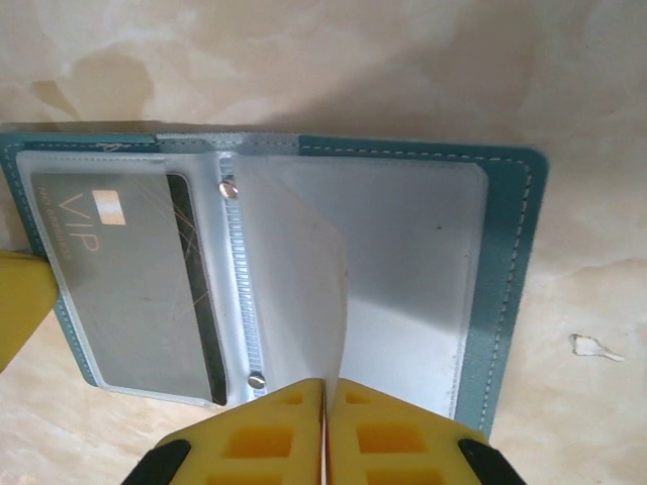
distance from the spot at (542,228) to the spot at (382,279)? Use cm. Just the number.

4.5

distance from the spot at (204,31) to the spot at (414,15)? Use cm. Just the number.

5.2

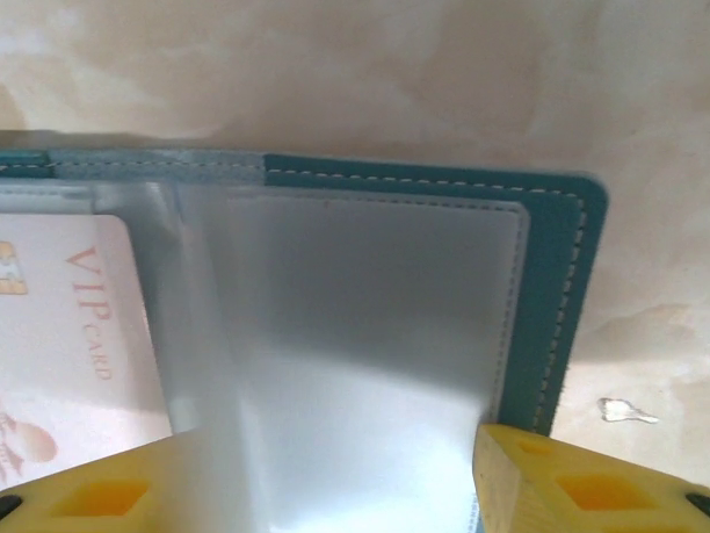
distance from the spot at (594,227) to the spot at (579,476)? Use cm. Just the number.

4.7

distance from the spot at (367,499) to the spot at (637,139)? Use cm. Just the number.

10.0

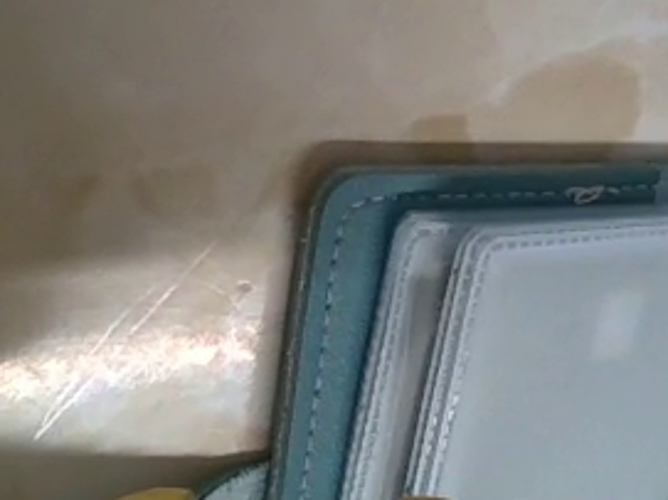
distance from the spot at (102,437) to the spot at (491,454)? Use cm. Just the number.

5.2

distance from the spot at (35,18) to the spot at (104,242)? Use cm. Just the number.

2.6

